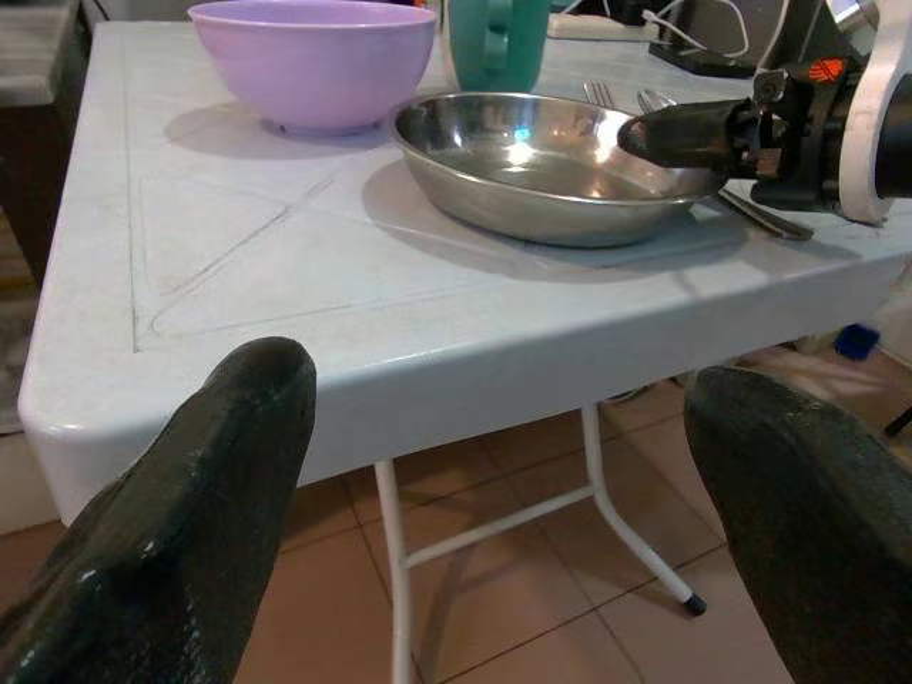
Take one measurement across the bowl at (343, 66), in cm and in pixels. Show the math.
Physical size ≈ 11.7 cm
Opposite edges: (217, 66), (425, 66)
Size in pixels = 425 − 217 = 208 px
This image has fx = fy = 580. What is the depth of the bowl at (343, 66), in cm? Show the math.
Distance = focal length × physical size ÷ size in pixels = 580 × 11.7 ÷ 208 = 32.6 cm
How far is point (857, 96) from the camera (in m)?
0.215
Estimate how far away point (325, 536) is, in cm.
92.8
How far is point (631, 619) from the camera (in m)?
0.863
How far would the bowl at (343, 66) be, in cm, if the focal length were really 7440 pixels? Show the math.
Distance = focal length × physical size ÷ size in pixels = 7440 × 11.7 ÷ 208 = 418.5 cm
